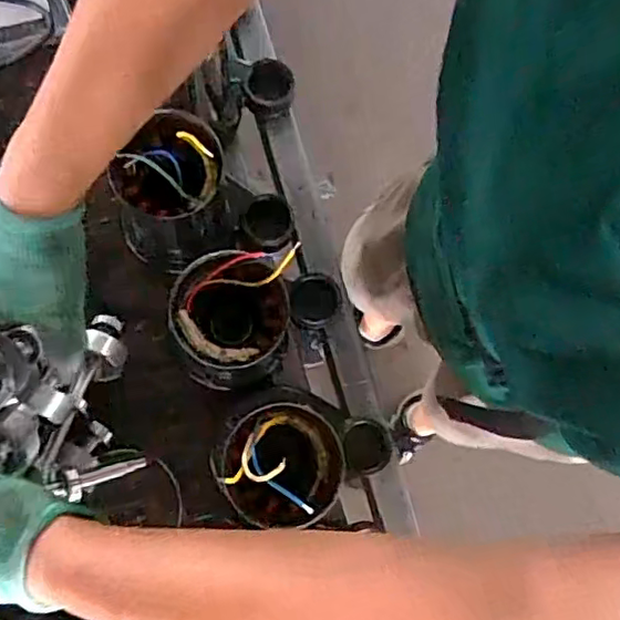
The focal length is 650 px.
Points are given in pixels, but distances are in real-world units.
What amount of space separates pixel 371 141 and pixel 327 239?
0.261 m

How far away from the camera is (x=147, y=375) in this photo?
0.651m

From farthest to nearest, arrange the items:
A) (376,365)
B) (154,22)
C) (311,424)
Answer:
(376,365), (311,424), (154,22)

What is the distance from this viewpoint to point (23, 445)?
18.12 inches

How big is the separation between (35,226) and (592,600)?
0.349m

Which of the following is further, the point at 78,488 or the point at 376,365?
the point at 376,365

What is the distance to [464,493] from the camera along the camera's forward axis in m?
1.238

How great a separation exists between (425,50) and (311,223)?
47.5cm

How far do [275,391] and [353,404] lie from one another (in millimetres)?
775

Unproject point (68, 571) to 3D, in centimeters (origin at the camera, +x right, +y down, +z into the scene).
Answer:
(-12.6, 13.7, 34.0)

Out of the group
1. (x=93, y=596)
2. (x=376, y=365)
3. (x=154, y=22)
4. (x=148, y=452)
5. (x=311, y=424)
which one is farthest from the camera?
(x=376, y=365)

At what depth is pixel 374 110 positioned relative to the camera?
1.518 metres

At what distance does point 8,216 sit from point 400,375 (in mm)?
1130

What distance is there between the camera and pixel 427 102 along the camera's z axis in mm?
1532

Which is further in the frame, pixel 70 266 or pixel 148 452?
pixel 148 452

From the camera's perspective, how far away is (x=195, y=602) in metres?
0.321

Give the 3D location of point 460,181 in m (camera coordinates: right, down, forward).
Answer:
(0.094, -0.081, 0.405)

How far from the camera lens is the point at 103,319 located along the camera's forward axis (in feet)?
1.984

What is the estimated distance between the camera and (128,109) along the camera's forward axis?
1.295ft

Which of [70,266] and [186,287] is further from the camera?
[186,287]

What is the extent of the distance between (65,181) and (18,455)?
0.665 ft

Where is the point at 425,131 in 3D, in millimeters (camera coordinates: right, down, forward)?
(281, -435, 1560)

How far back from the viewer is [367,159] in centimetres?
155.0
